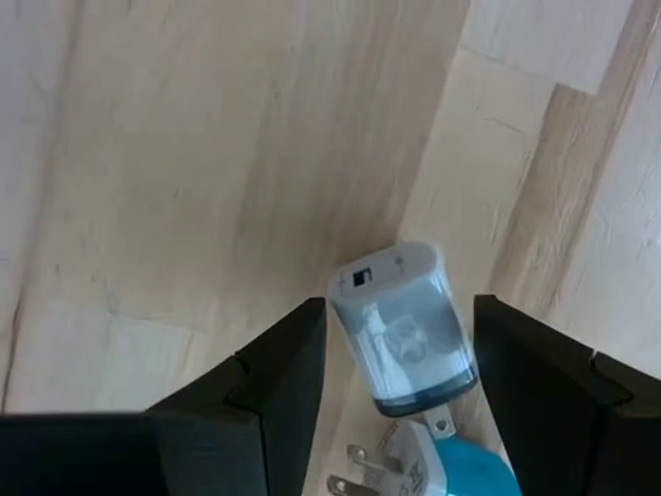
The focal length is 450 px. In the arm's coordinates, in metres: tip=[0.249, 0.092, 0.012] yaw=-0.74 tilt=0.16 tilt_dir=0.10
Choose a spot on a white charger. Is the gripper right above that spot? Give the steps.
White charger: pixel (394, 328)
Going straight down, the gripper lands at: (409, 318)
Offset right in the image ≈ -0.003 m
Offset up in the image ≈ -0.003 m
Image right, in the arm's axes = (cos(yaw), sin(yaw)) = (cos(-0.74), sin(-0.74)) = (0.738, -0.674)
Image up, in the arm's axes = (-sin(yaw), cos(yaw)) = (0.674, 0.738)
Move = offset right × image right + offset up × image up = -0.003 × (0.738, -0.674) + (-0.003) × (0.674, 0.738) = (-0.004, 0.000) m
Goal = tip + move = (0.249, 0.092) + (-0.004, 0.000) = (0.245, 0.092) m
Length of the move = √((-0.004)² + 0.000²) = 0.004 m
Lined up (within 0.02 m)? 0.004 < 0.02, so yes
